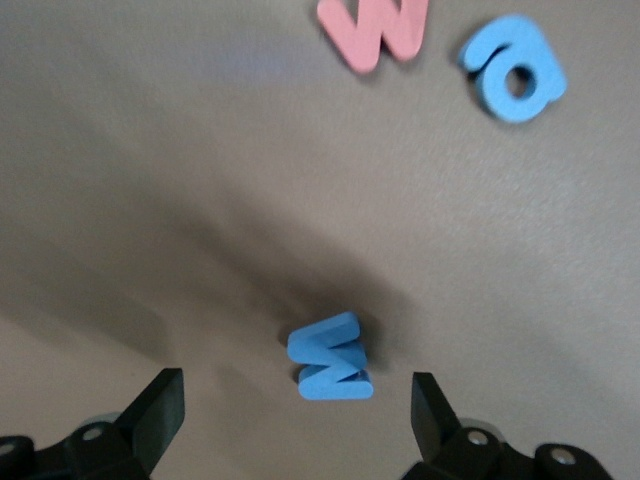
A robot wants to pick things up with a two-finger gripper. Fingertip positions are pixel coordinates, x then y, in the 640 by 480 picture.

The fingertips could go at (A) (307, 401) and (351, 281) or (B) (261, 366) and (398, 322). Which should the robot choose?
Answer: B

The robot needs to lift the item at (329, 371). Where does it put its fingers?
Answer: [[268, 370], [392, 348]]

